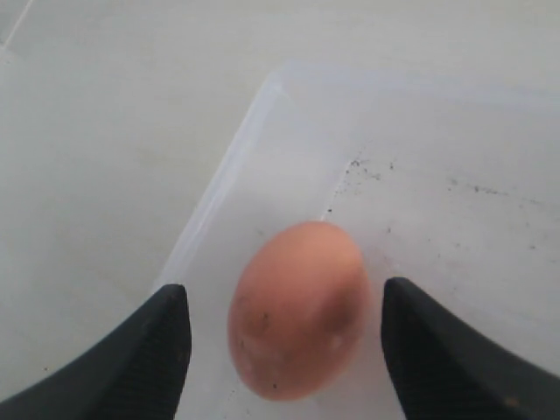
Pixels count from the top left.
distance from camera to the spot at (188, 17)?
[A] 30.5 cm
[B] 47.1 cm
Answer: [A]
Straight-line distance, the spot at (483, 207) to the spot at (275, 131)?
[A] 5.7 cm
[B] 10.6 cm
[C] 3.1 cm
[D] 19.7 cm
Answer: [B]
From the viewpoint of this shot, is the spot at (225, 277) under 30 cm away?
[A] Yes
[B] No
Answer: [A]
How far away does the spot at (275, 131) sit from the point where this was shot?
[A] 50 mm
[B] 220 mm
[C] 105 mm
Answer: [B]
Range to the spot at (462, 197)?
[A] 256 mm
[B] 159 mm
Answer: [B]
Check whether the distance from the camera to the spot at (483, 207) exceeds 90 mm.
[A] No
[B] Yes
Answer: [B]
